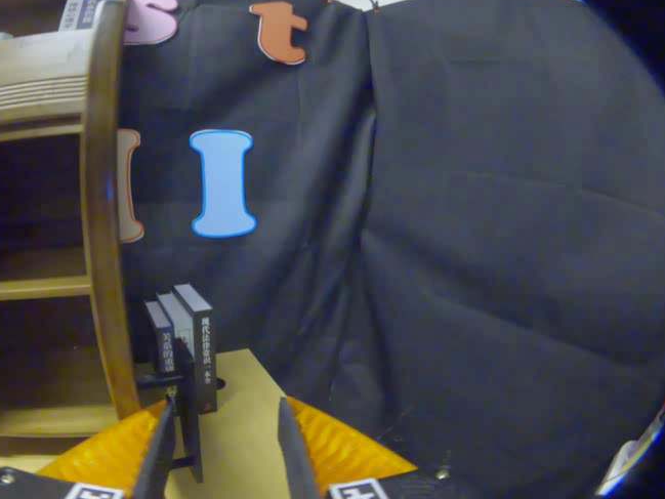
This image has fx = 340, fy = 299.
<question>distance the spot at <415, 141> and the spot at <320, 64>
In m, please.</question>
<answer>0.411</answer>
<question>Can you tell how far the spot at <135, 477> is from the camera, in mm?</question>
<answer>63</answer>
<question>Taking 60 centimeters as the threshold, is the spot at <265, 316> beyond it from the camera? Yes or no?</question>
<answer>Yes.</answer>
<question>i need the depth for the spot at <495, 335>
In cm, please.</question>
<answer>67.0</answer>
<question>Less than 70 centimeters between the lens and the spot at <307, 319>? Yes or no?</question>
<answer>No.</answer>
